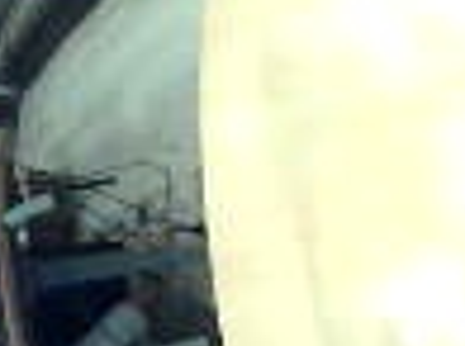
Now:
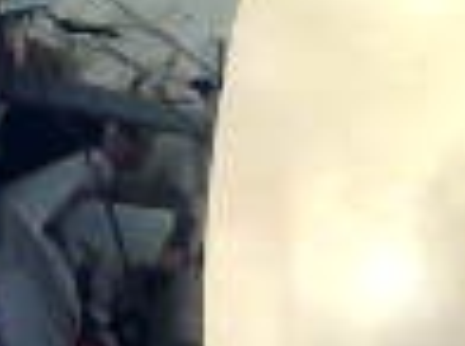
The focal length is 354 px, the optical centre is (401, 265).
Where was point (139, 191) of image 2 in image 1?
[174, 320]
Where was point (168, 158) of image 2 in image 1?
[190, 285]
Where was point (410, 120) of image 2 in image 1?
out of view
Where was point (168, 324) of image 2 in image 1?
out of view
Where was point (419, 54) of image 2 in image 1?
out of view
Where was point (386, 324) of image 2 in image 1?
out of view
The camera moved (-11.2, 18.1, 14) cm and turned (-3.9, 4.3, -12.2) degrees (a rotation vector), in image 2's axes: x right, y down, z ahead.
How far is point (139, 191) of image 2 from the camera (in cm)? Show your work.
In image 1: (174, 320)
Lens distortion: too large to triangulate
Depth by eye ≈ 108.5 cm
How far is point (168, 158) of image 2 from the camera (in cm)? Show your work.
In image 1: (190, 285)
Lens distortion: too large to triangulate
Depth by eye ≈ 115.4 cm
